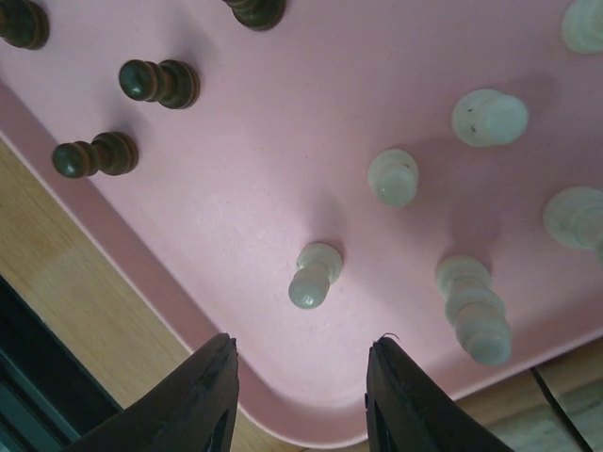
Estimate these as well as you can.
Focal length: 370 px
1. The spot at pixel (223, 324) vs the pink tray near (284, 141): how much deeper into the scene is the first? Reply in plain English.
With the pink tray near (284, 141) set to zero depth, the spot at pixel (223, 324) sits at 1.1in.
2. The spot at pixel (262, 412) vs the spot at pixel (491, 234): how much deeper into the scene is the first? Reply in plain English.
With the spot at pixel (491, 234) set to zero depth, the spot at pixel (262, 412) sits at 1.3in.
3. Between the pink tray near (284, 141) and the spot at pixel (334, 117), how far is it? Reply in plain English.
A straight line from the spot at pixel (334, 117) to the pink tray near (284, 141) would be 0.7in long.
4. Give me the depth of the spot at pixel (334, 117). Reply in plain English.
In camera coordinates, the spot at pixel (334, 117) has a depth of 4.7in.
5. If you stretched a string from the spot at pixel (311, 148) straight to the spot at pixel (355, 212), how long would it be? Reply in plain English.
A string stretched from the spot at pixel (311, 148) to the spot at pixel (355, 212) would measure 1.0in.
6. I want to know how far the spot at pixel (311, 148) is from the camera. Reply in plain English.
The photo places the spot at pixel (311, 148) at a depth of 4.9in.
7. What is the direct line distance between the spot at pixel (75, 183) and the spot at pixel (491, 234)? Reply in plain English.
The real-world distance between the spot at pixel (75, 183) and the spot at pixel (491, 234) is approximately 6.0in.
